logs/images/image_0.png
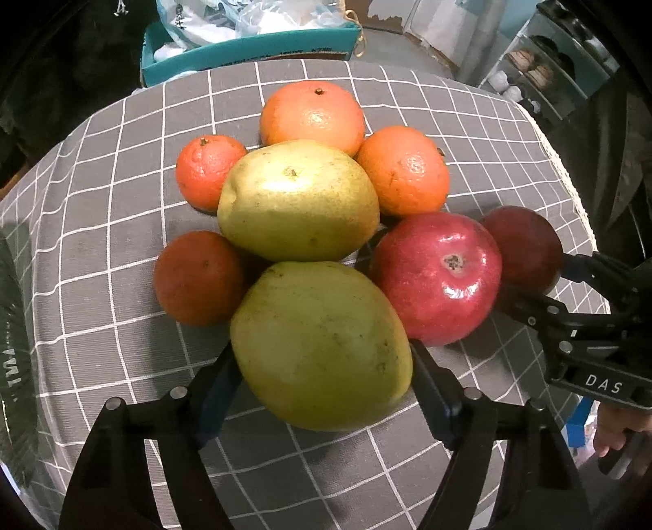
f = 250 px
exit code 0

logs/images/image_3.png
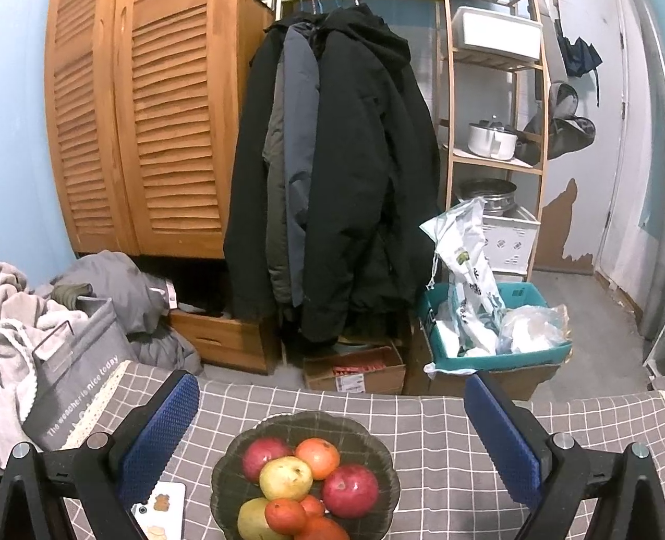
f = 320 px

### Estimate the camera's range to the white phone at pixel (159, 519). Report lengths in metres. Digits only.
0.284

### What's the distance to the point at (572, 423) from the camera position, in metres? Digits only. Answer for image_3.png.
0.390

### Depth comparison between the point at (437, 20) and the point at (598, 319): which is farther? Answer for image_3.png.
point at (598, 319)

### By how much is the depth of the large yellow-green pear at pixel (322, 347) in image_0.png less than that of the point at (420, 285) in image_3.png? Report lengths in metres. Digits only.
0.650

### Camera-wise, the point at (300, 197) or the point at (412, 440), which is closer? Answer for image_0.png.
point at (300, 197)

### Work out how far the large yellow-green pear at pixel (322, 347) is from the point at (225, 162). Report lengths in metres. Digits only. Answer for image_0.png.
0.098

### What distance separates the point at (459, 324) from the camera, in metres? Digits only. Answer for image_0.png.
0.099

